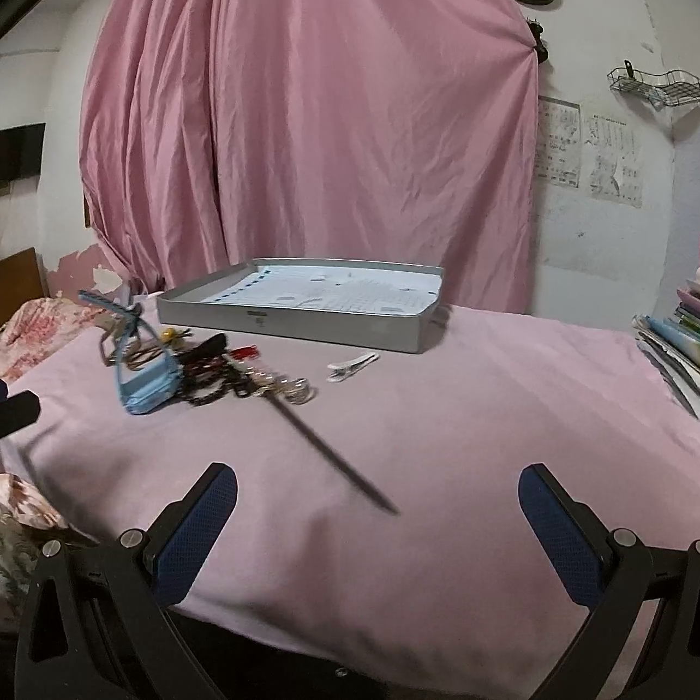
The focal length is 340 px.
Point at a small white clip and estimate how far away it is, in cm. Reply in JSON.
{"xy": [342, 371], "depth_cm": 27.0}
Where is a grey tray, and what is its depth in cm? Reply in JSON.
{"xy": [179, 307], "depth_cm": 35.0}
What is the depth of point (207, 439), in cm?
19.3
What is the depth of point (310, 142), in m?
0.806
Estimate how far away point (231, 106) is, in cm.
69.2
